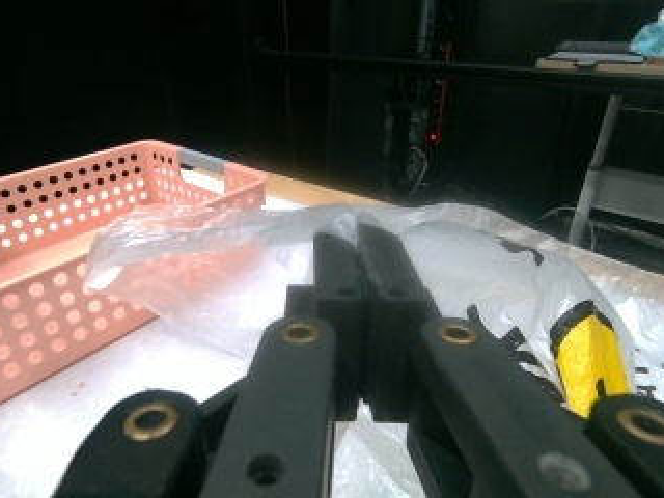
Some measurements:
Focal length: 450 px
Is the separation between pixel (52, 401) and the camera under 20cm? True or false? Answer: false
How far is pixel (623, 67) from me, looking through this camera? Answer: Pixel (623, 67) sits 94.4cm from the camera.
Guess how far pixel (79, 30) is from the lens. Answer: Looking through the camera, pixel (79, 30) is about 105.4cm away.
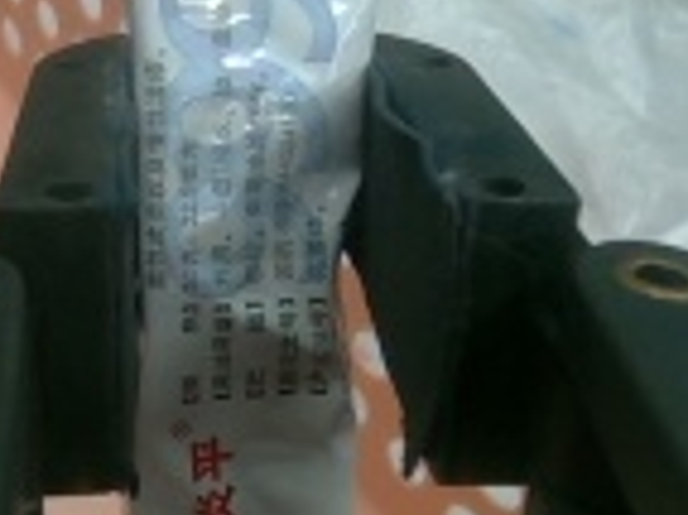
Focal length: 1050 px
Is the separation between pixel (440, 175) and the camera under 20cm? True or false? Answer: true
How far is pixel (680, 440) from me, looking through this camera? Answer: Pixel (680, 440) sits 6.5cm from the camera.
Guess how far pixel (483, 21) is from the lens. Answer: Looking through the camera, pixel (483, 21) is about 31.0cm away.
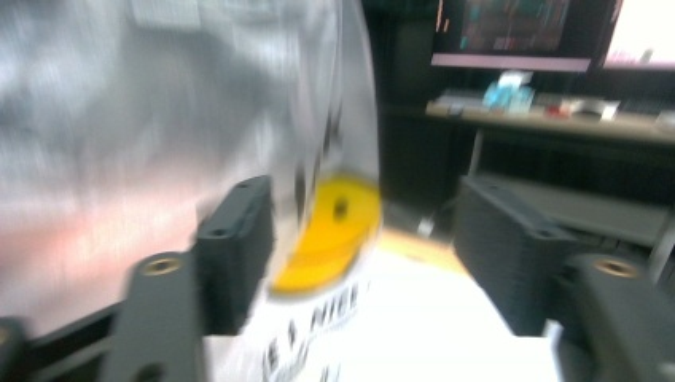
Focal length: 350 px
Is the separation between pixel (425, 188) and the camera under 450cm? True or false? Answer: true
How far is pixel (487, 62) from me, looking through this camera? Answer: Pixel (487, 62) sits 142.4cm from the camera.
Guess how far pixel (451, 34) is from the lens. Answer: Looking through the camera, pixel (451, 34) is about 148.8cm away.
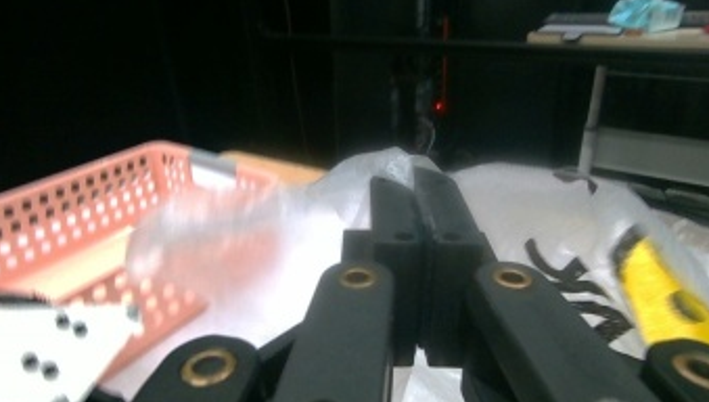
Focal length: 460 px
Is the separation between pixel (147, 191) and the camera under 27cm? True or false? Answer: false
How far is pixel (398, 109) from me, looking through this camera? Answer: Pixel (398, 109) sits 200.4cm from the camera.
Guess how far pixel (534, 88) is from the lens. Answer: Looking through the camera, pixel (534, 88) is about 176.5cm away.
